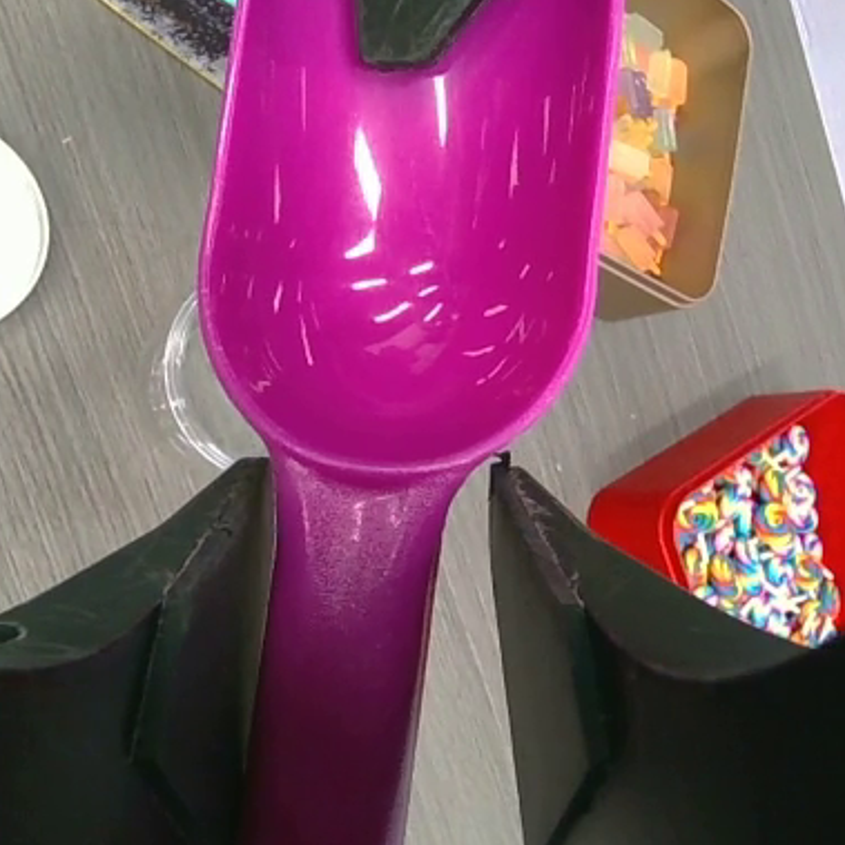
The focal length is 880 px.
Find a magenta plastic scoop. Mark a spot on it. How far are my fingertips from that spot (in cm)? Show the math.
Where the fingertips would meet: at (381, 486), depth ≈ 14.9 cm
Magenta plastic scoop: at (402, 241), depth ≈ 14.7 cm
Ahead = object depth - fingertip depth = 14.7 - 14.9 = -0.2 cm
Right of the fingertips ≈ 0.4 cm
Down from the fingertips ≈ -4.1 cm
Distance = √(ahead² + right² + down²) = √((-0.2)² + 0.4² + (-4.1)²) = 4.1 cm
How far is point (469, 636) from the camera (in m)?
0.43
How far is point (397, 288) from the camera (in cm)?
14.4
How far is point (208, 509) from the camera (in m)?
0.12
